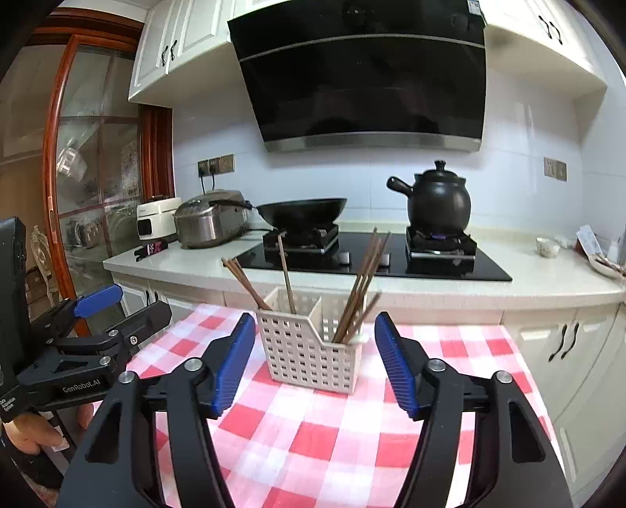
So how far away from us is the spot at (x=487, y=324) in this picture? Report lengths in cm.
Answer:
44.8 cm
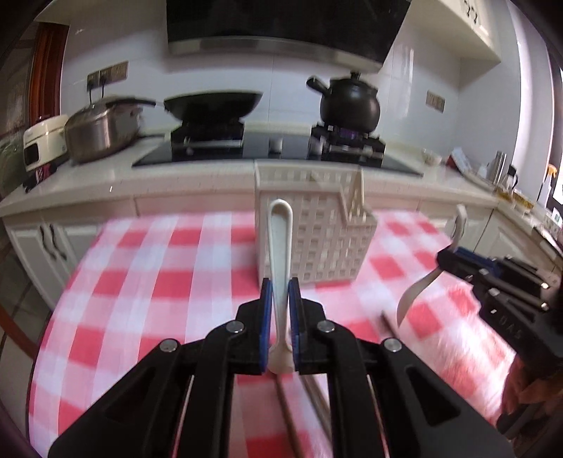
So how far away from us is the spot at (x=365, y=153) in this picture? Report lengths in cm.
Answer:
63.7 cm
